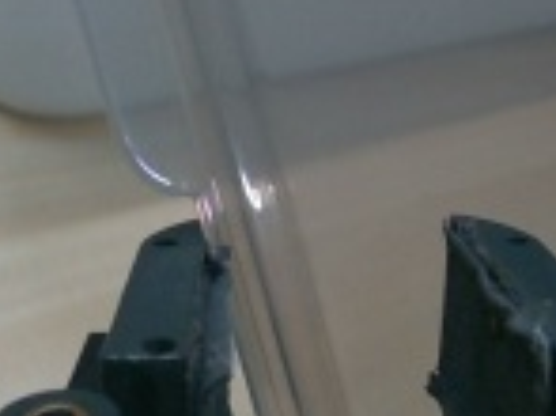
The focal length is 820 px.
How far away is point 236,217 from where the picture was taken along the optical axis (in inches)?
3.70

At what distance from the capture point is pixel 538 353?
76mm

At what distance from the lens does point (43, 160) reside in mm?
213

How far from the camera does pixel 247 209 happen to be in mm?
94

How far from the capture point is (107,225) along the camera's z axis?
0.208m

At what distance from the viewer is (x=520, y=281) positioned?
0.288ft

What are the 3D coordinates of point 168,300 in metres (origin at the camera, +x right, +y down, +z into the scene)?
(-0.011, 0.009, 0.083)

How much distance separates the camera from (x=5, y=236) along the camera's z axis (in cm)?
19.4

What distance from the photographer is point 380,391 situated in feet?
0.520

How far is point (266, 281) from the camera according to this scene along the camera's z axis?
9.3cm
